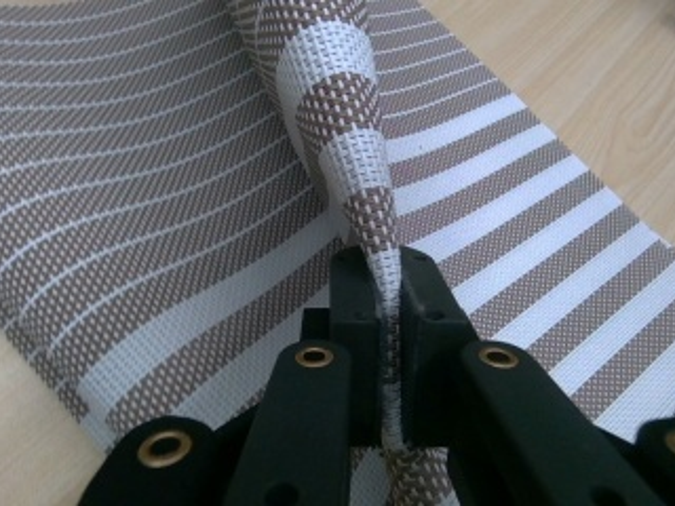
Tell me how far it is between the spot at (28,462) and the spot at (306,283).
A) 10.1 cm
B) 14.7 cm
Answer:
A
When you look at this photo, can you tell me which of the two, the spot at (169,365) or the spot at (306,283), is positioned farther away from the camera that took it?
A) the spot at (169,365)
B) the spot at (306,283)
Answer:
B
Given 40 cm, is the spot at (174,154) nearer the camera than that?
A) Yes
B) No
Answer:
A
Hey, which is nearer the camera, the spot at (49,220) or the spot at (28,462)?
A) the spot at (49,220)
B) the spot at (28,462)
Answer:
B
